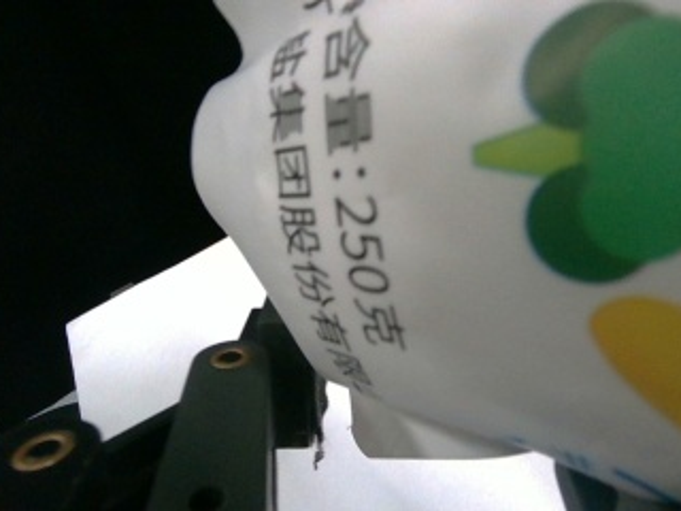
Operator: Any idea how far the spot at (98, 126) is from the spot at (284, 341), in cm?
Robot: 55
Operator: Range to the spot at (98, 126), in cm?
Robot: 54
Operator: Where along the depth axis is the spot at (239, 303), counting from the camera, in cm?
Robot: 30
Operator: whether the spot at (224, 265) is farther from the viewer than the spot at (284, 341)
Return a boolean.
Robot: true
